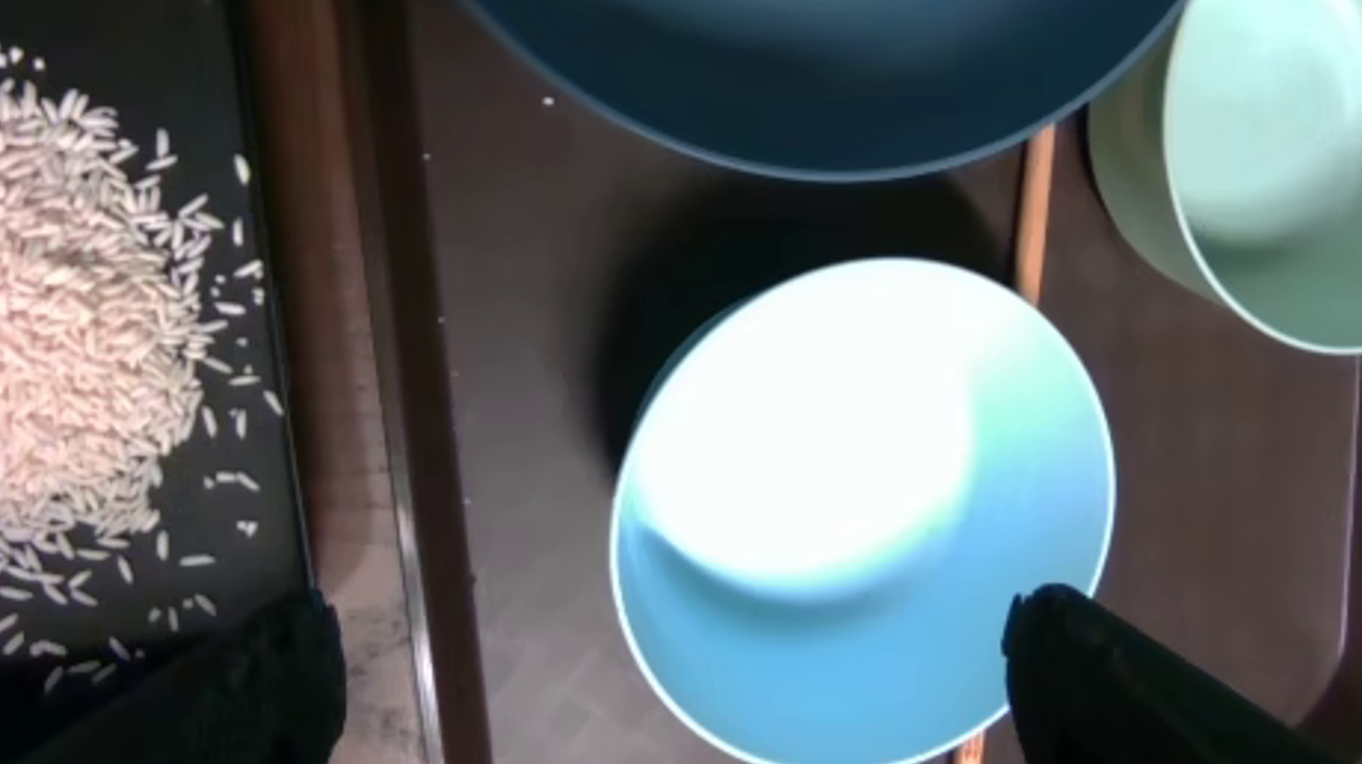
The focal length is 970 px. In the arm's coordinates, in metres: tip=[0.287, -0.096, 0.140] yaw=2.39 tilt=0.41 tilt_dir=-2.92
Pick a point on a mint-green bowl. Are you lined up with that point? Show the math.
Mint-green bowl: pixel (1330, 134)
Where the gripper would land: (525, 366)
Offset right in the image ≈ 0.227 m
Offset up in the image ≈ 0.060 m
Image right, in the arm's axes = (cos(yaw), sin(yaw)) = (cos(2.39), sin(2.39)) = (-0.731, 0.683)
Image up, in the arm's axes = (-sin(yaw), cos(yaw)) = (-0.683, -0.731)
Move = offset right × image right + offset up × image up = 0.227 × (-0.731, 0.683) + 0.060 × (-0.683, -0.731) = (-0.207, 0.111) m
New position = tip + move = (0.287, -0.096) + (-0.207, 0.111) = (0.080, 0.015) m
Distance to move = √((-0.207)² + 0.111²) = 0.235 m
Lined up (within 0.02 m)? 0.235 ≥ 0.02, so no
